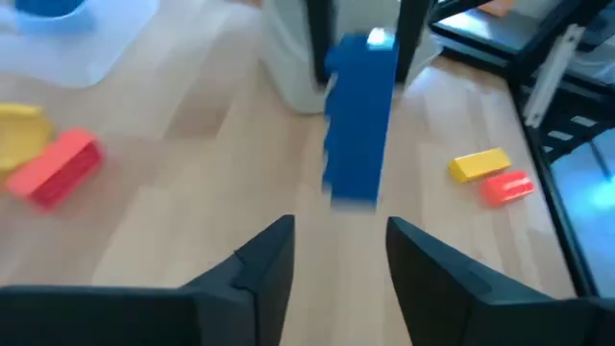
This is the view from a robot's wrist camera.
- fingertip offset to the blue block @ x=361, y=61 (millimeters; count right and down and forward as positive): [10, -56, 36]
- side offset the red block @ x=41, y=183 (millimeters; positive means right): -214
- the yellow block @ x=473, y=166 lateral position vs fingertips (millimeters; positive means right): 198
